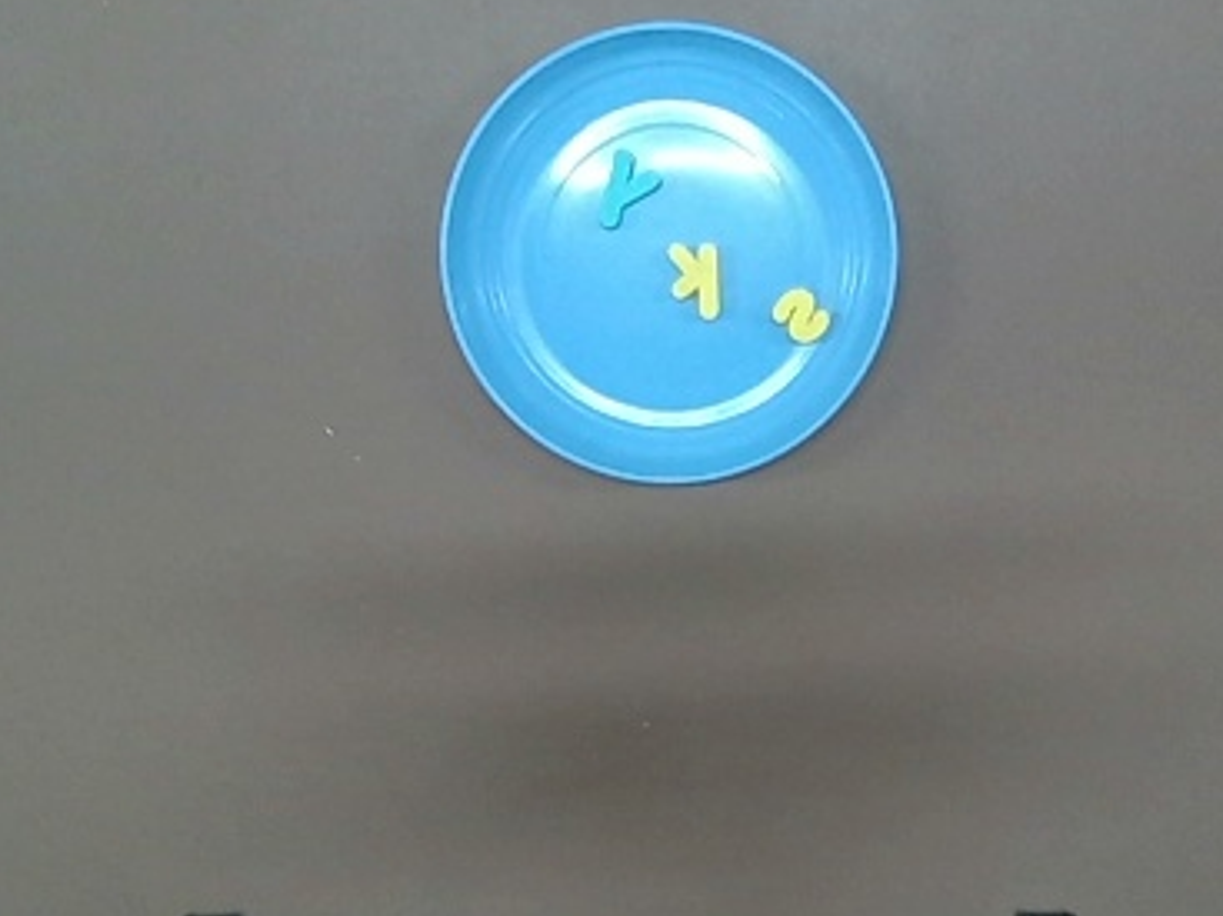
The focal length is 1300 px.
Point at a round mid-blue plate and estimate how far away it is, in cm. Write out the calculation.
Location: (538, 321)
Edge pixels: (669, 24), (669, 484)
Size in the image = 484 - 24 = 460 px
Actual size: about 19.9 cm
Depth = focal length * actual size / size in the image = 1300 * 19.9 / 460 = 56.2 cm
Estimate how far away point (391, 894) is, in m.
0.626
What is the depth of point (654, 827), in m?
0.620
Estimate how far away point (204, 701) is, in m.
0.611
